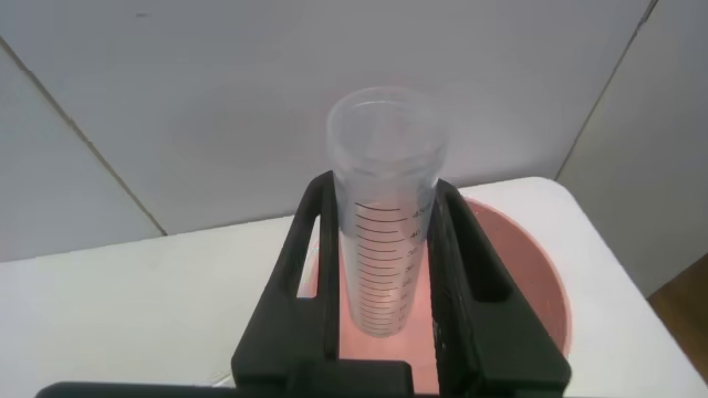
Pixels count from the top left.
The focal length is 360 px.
Find out if the spot at (450, 37) is farther than 11 cm from the camera
(Y/N)
Answer:
Y
Range to the spot at (221, 203)? Give it in centimetres.
Answer:
31.6
Depth to the spot at (688, 97), please. Give it in centimetres.
Answer:
31.5
Depth of the spot at (221, 252) from the viewer? Give it in centimetres.
Answer:
31.9
Straight-line distance, the spot at (92, 226) to the spot at (221, 203)? Give it in centimetres.
Answer:
11.3
What distance separates the spot at (243, 164) from the camera? Give it in centimetres.
Answer:
28.6
What is the distance between the camera and the spot at (297, 337)? Give it in centimetres.
Answer:
7.1
